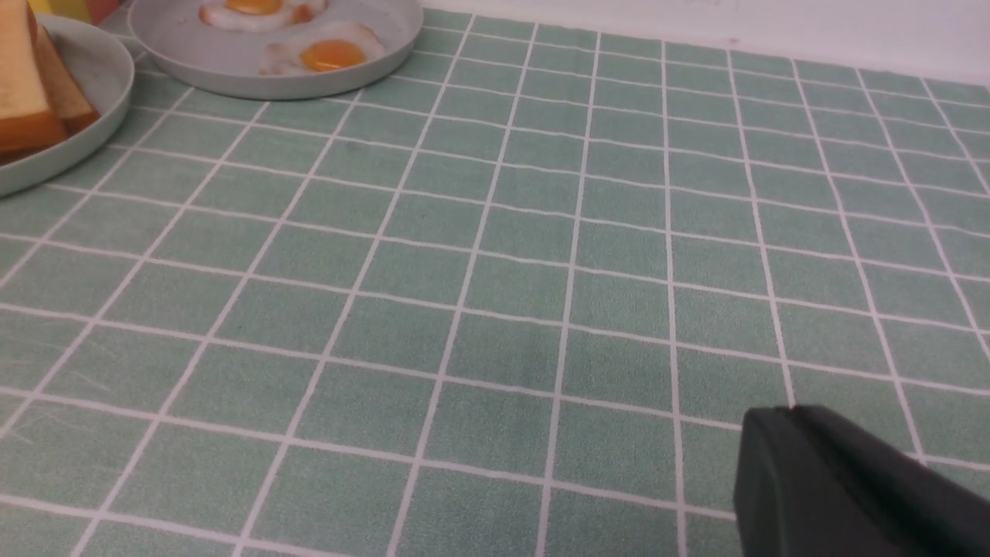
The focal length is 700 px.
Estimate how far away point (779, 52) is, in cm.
54.0
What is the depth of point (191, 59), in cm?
45.2
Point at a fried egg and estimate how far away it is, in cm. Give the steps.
Location: (331, 47)
Edges: (261, 61), (376, 37)
Size in pixels = √((376 − 261)² + (61 − 37)²) = 117 px
Real size ≈ 7.9 cm
Depth = focal length × real size ÷ size in pixels = 700 × 7.9 ÷ 117 = 47.3 cm
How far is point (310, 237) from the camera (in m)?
0.344
